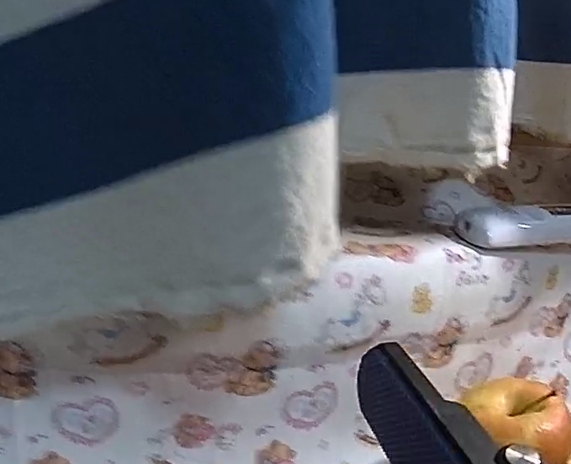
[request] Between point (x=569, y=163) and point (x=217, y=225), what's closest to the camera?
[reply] point (x=217, y=225)
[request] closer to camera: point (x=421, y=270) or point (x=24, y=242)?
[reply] point (x=24, y=242)
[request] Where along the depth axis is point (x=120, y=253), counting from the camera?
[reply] approx. 16.5 cm
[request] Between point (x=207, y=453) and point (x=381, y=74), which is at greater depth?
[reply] point (x=207, y=453)
